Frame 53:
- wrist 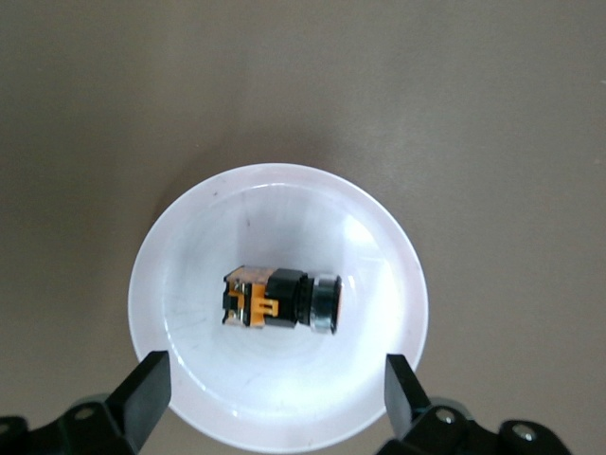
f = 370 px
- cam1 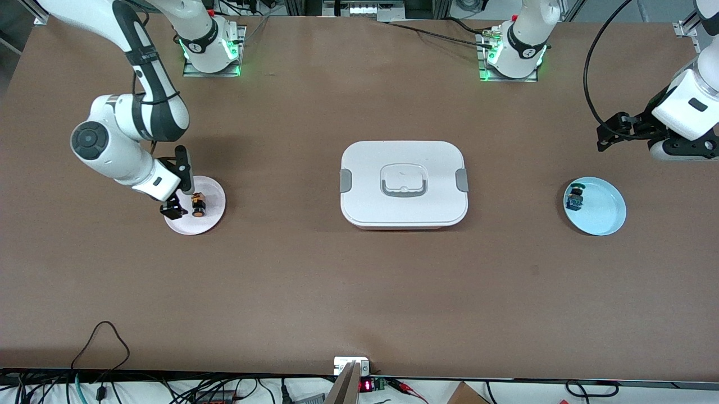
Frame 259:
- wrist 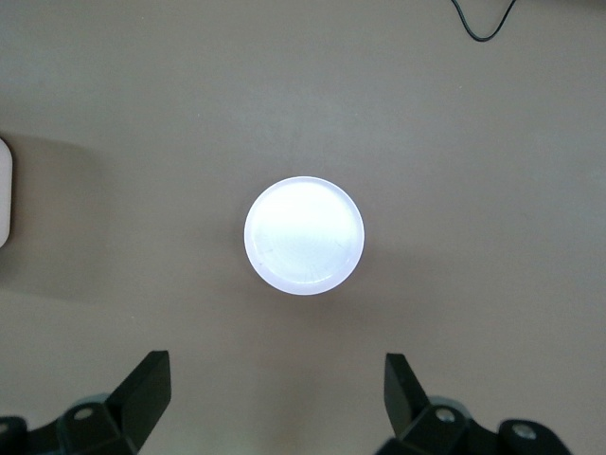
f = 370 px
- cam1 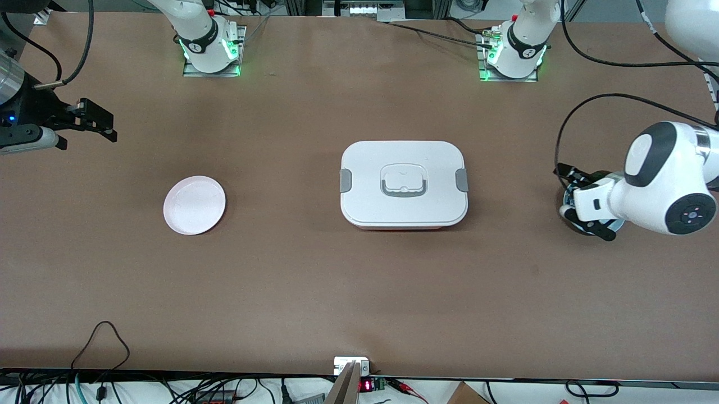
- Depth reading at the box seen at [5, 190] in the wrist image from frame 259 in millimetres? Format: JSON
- {"result_mm": 571}
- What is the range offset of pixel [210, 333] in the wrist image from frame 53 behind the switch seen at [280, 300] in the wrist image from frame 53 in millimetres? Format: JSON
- {"result_mm": 39}
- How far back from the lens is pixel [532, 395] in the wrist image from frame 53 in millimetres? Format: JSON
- {"result_mm": 250}
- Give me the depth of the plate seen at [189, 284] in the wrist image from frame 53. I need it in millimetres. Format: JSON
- {"result_mm": 239}
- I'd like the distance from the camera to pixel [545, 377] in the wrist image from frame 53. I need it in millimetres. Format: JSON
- {"result_mm": 248}
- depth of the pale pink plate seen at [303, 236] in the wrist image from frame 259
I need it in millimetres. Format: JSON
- {"result_mm": 580}
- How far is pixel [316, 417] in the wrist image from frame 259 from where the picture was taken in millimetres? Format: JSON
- {"result_mm": 626}
